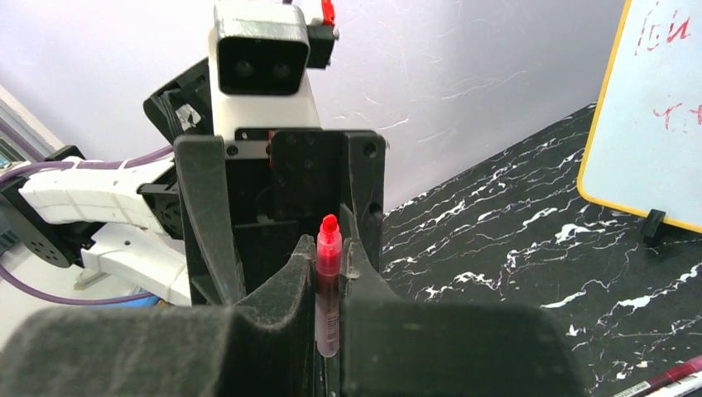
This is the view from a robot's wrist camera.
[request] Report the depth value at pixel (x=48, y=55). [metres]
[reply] 0.572 metres
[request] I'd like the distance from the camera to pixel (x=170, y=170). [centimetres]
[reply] 32.2 centimetres
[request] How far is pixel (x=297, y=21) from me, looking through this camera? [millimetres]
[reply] 167 millimetres
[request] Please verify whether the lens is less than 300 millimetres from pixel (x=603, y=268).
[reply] no
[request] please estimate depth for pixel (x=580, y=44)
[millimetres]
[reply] 653 millimetres
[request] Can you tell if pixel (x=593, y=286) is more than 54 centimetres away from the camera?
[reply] no
